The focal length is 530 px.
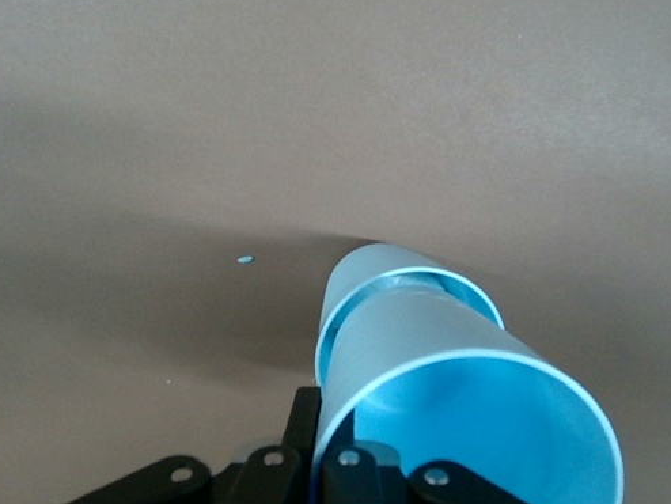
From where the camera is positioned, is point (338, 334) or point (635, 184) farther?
point (635, 184)

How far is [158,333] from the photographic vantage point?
0.28 meters

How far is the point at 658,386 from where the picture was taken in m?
0.31

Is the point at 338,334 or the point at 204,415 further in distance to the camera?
the point at 204,415

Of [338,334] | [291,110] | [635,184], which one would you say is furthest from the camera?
[635,184]

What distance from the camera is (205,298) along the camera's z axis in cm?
27.5

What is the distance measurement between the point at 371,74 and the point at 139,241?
0.14m

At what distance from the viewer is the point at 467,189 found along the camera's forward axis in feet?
0.89

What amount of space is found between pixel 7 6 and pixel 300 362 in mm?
217

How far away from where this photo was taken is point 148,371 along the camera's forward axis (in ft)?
0.93

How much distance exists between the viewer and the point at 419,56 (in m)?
0.25

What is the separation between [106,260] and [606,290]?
27.0 centimetres

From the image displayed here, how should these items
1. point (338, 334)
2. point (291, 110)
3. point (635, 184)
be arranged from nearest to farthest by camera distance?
point (338, 334), point (291, 110), point (635, 184)

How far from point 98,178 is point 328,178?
11.0cm

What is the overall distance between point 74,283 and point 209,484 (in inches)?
7.38

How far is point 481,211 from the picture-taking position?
0.28 metres

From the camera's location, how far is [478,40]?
25.3cm

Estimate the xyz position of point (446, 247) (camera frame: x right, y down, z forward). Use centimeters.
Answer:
(5.9, -0.2, 27.8)

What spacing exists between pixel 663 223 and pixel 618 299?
4.9cm

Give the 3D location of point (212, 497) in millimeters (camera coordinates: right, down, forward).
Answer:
(-26, 52, 113)

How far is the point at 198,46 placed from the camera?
245 mm

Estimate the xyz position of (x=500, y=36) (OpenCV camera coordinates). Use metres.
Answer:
(0.082, -0.107, 0.253)

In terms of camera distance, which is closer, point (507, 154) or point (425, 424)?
point (425, 424)
